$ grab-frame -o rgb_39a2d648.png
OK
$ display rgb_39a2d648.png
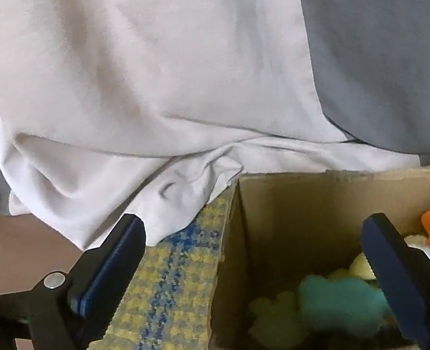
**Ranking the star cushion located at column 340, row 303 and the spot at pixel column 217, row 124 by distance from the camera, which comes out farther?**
The spot at pixel column 217, row 124.

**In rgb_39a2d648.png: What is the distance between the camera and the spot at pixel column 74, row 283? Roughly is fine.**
Its depth is about 79 mm.

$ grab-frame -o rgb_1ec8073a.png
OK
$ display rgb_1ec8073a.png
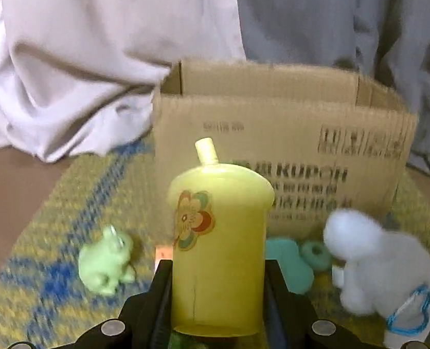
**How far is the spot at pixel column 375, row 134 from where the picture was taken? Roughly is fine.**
242 mm or so.

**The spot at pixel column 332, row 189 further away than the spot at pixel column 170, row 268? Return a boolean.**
true

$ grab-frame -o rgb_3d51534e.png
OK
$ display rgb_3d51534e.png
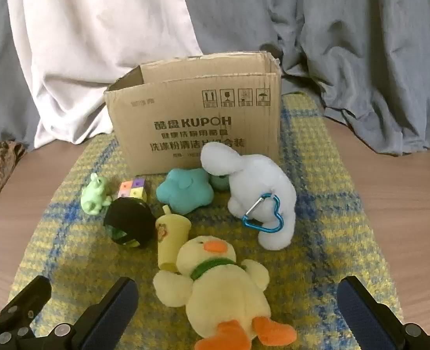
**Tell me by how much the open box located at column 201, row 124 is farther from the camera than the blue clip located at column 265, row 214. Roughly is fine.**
78 mm more distance.

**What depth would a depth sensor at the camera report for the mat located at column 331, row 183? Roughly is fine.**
That's 321 mm.

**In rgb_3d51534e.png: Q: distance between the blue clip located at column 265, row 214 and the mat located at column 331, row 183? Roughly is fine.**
About 150 mm apart.

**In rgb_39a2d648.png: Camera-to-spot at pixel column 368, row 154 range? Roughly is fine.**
Estimated at 402 mm.

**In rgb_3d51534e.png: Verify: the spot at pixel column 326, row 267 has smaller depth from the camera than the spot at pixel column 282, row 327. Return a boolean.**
false

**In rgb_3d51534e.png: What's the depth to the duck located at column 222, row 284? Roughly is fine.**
It's about 172 mm away.

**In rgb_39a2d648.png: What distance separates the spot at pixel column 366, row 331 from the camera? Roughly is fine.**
Its depth is about 207 mm.

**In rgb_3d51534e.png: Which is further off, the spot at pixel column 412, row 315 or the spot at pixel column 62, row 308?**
The spot at pixel column 62, row 308 is the farther one.

